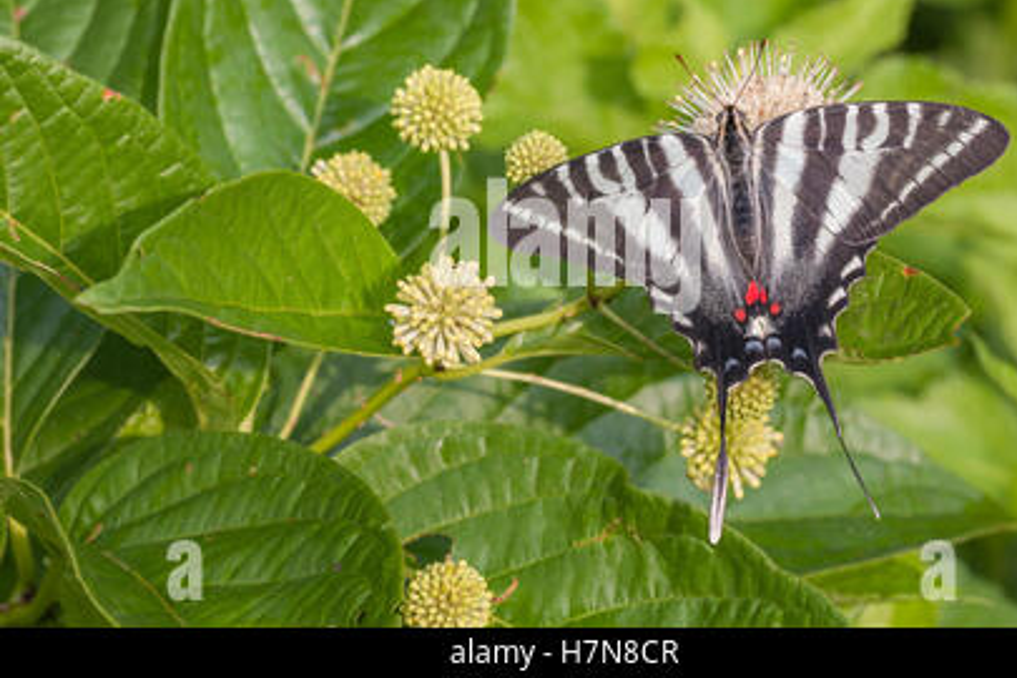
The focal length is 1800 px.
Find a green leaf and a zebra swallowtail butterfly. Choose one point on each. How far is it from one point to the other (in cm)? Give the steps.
Green leaf: pixel (573, 533), depth ≈ 22.7 cm
Zebra swallowtail butterfly: pixel (754, 212), depth ≈ 24.9 cm
Gap in the image plane ≈ 4.8 cm
Depth gap = 24.9 - 22.7 = 2.2 cm
Total distance = √(gap in the image plane² + depth gap²) = √(4.8² + 2.2²) = 5.3 cm
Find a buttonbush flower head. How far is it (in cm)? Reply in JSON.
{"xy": [757, 89], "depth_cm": 24.5}
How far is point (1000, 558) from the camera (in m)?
0.312
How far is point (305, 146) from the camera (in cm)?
25.0
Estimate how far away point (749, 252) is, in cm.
24.9
